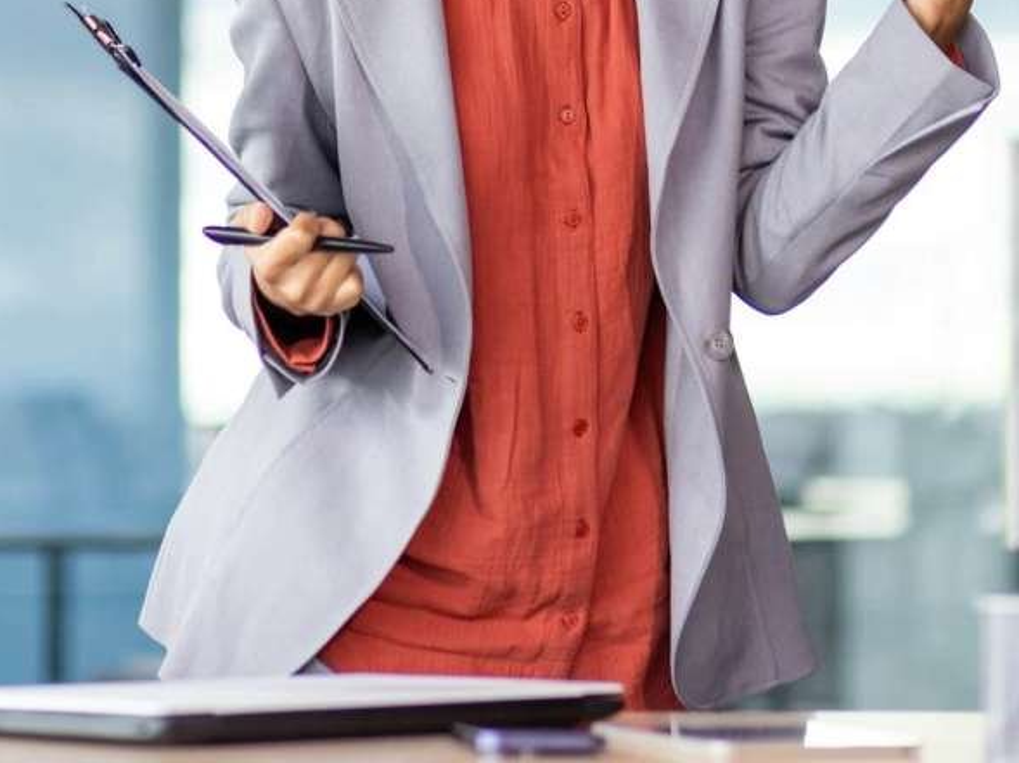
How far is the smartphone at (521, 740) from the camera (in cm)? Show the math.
Edges: (461, 742), (604, 744)
Physical size across the view: about 7.1 cm
Apparent size = sqrt((604 - 461)^2 + (744 - 742)^2) = 143 px
Focal length: about 4170 px
Distance from the camera = focal length * physical size / apparent size = 4170 * 7.1 / 143 = 207.0 cm
